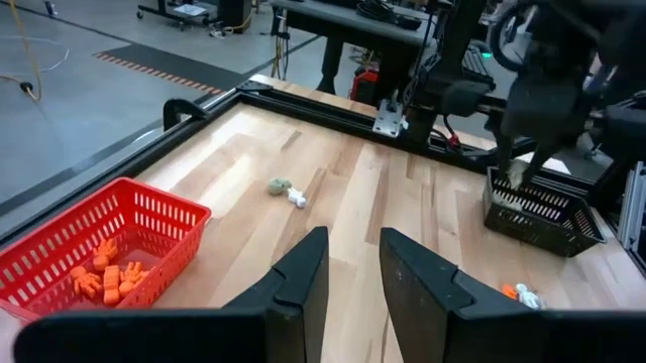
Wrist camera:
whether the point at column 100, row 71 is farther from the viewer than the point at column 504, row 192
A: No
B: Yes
B
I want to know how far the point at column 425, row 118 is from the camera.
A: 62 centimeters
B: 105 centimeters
A
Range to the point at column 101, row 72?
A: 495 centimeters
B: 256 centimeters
B
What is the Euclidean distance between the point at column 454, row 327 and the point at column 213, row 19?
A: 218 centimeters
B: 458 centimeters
B
